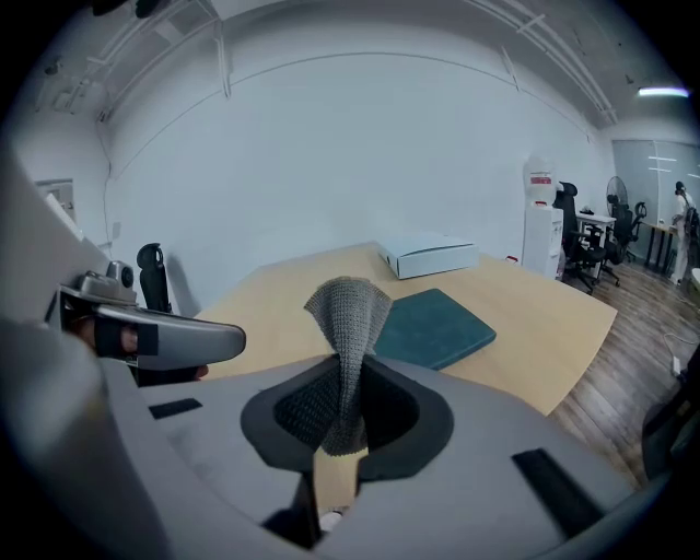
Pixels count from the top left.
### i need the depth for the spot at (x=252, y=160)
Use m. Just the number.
0.881

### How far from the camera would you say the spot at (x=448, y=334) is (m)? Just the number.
0.200

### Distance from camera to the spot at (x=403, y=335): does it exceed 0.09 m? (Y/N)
Y.

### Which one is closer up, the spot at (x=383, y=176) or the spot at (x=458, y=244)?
spot at (x=458, y=244)

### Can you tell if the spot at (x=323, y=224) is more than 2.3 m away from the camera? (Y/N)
N.

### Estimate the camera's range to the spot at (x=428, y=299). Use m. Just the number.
0.283

